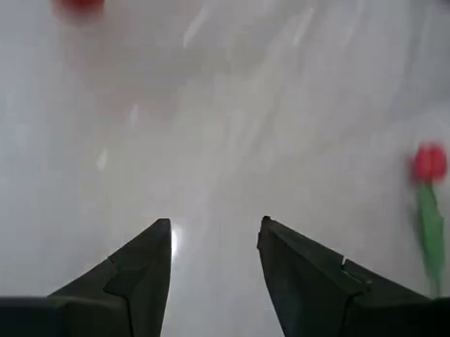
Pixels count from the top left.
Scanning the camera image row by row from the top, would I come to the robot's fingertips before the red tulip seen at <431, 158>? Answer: no
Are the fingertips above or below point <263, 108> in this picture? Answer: below
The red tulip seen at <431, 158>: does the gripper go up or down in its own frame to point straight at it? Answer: down
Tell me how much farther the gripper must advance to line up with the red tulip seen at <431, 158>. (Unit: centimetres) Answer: roughly 28.7 cm
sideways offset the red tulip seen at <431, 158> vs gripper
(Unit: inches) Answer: right by 11.8 in
